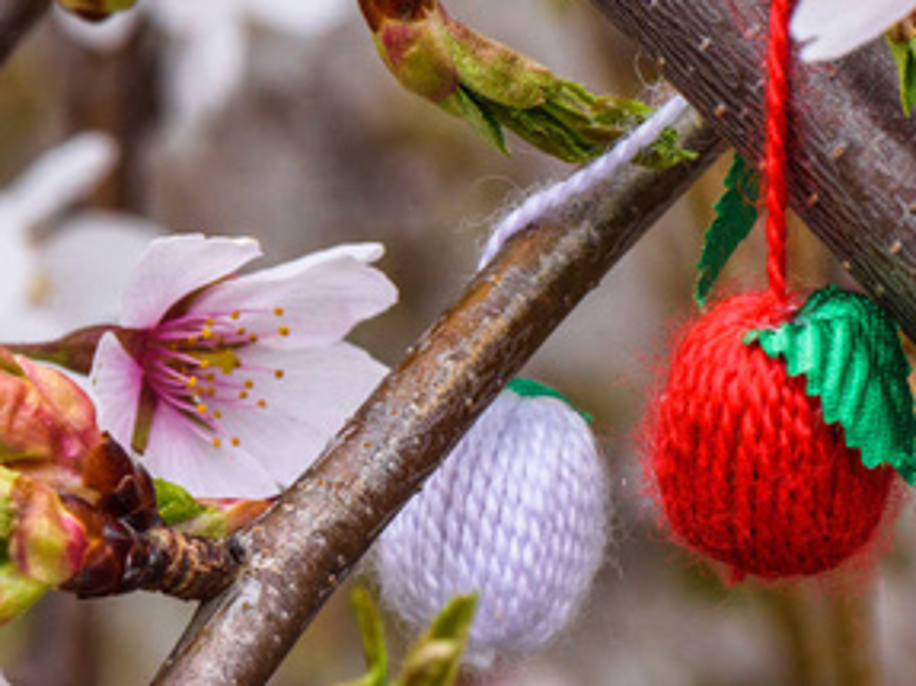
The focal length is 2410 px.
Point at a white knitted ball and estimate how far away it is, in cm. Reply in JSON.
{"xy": [502, 528], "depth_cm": 24.4}
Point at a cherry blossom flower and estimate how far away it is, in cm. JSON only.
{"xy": [237, 362], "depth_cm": 25.6}
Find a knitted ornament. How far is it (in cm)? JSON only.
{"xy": [780, 394], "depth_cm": 22.5}
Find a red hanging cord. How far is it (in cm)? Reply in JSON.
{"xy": [780, 97], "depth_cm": 21.4}
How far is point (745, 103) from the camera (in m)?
0.221
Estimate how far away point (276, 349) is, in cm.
25.7
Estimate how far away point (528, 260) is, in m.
0.243
